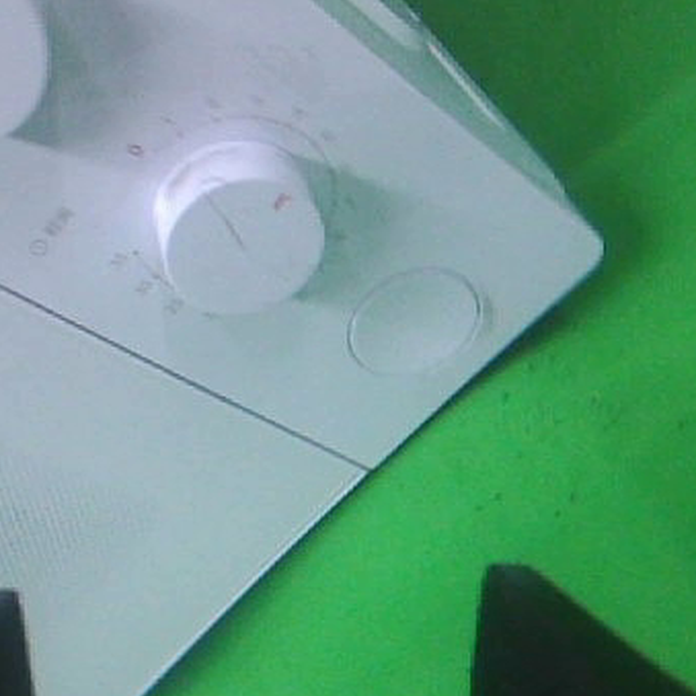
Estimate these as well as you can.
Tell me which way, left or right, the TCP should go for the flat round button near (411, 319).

right

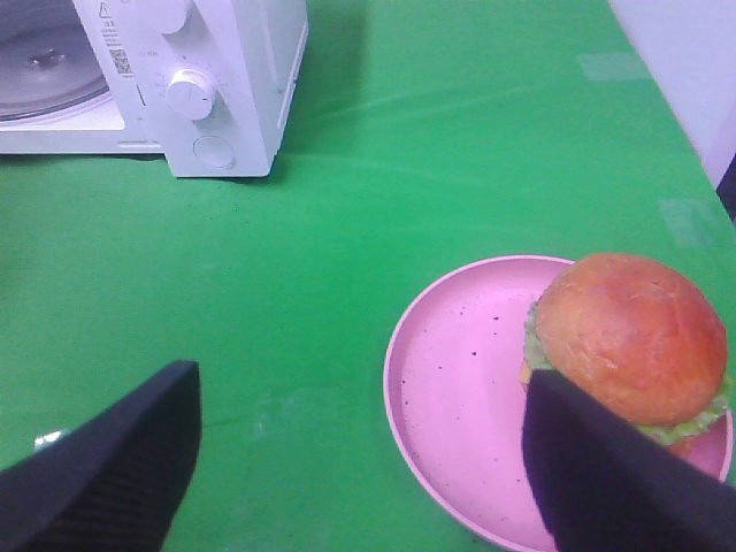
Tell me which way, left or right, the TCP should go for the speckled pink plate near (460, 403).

right

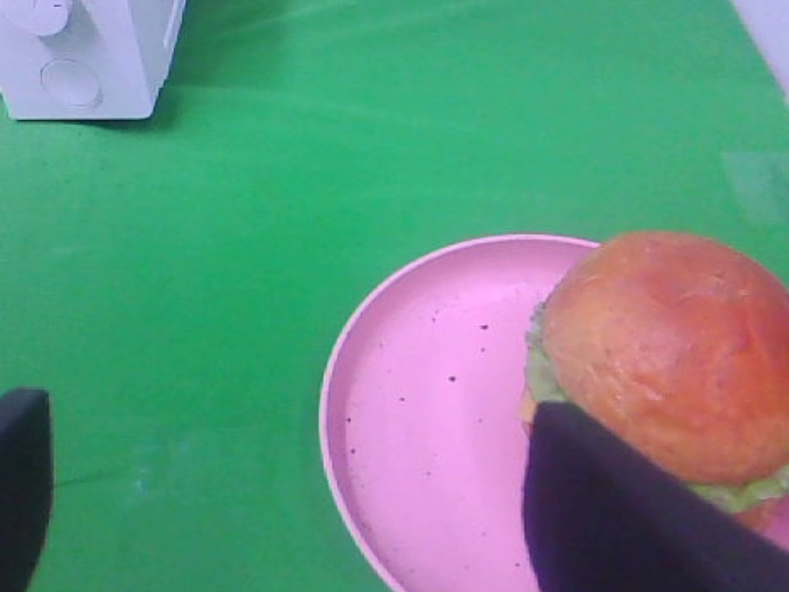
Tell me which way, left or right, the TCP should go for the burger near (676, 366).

right

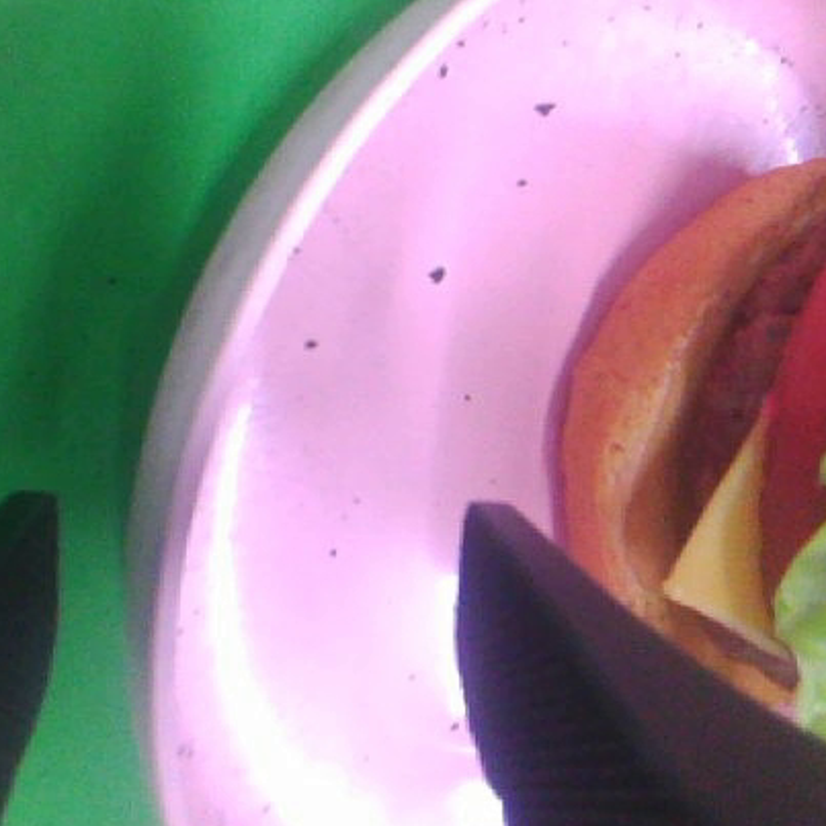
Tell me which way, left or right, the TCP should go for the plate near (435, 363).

right

